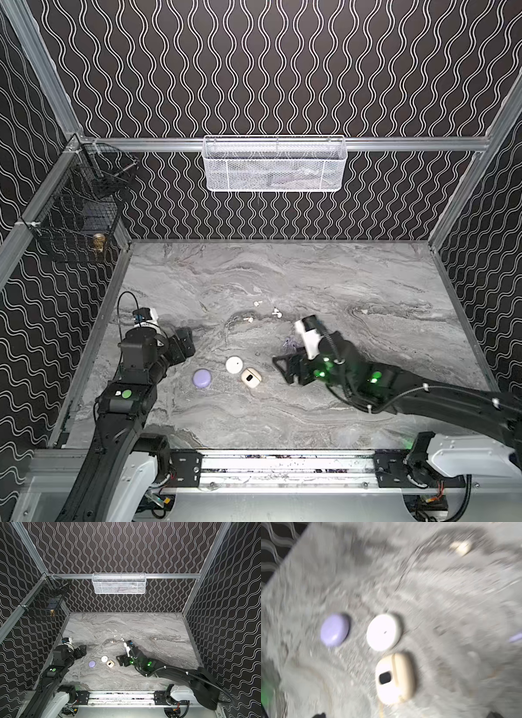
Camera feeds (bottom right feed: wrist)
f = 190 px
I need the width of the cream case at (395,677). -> approximately 4.6 cm
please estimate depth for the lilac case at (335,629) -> approximately 28.6 cm
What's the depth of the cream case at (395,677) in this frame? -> approximately 21.5 cm
